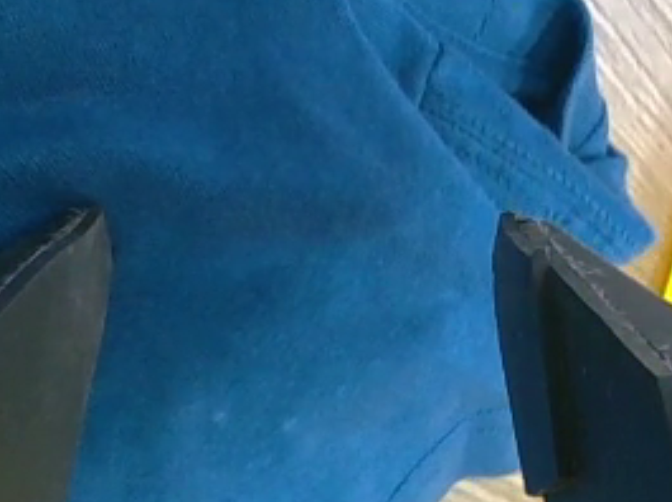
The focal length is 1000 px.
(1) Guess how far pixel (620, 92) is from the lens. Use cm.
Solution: 24.2
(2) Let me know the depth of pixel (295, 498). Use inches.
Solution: 7.5
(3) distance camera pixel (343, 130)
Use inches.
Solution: 6.6
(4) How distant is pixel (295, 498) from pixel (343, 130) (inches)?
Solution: 2.8
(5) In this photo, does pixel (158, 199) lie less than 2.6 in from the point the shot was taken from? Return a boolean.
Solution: False
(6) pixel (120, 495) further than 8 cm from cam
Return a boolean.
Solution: True
